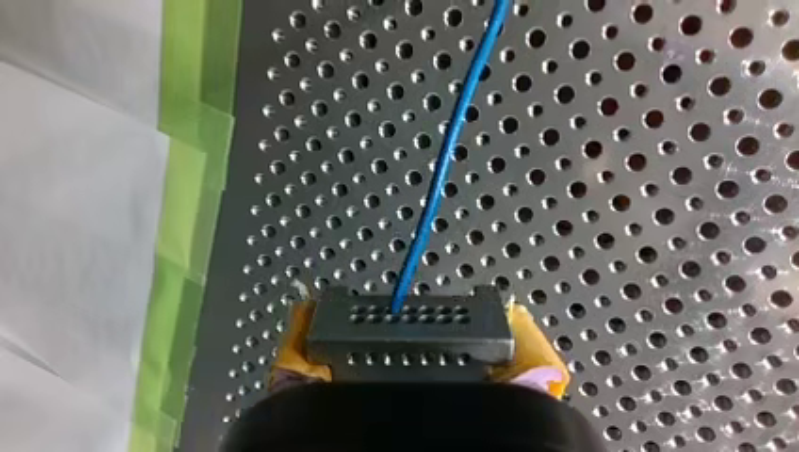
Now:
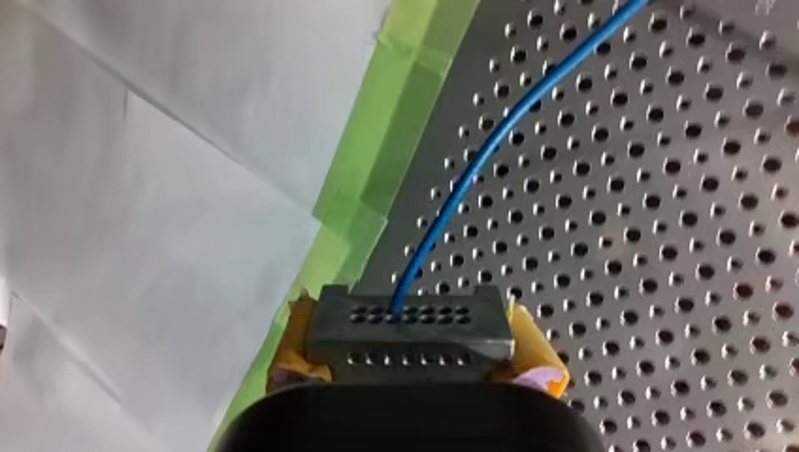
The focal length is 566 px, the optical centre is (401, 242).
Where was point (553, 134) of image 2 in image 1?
out of view
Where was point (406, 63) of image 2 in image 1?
out of view
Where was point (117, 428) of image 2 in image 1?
[46, 392]
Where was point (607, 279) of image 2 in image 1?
[466, 132]
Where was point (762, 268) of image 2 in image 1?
[620, 81]
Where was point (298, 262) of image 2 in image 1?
[159, 185]
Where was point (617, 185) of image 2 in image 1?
[457, 22]
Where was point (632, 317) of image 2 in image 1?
[499, 168]
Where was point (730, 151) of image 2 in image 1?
out of view
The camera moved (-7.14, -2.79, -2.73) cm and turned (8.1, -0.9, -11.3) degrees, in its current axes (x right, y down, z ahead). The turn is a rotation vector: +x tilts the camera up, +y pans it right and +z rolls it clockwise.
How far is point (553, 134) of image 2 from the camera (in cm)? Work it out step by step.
Same point in image 1: out of view, so can't triangulate
Estimated depth ≈ 31.9 cm
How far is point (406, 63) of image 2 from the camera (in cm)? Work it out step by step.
Same point in image 1: out of view, so can't triangulate
Estimated depth ≈ 34.7 cm
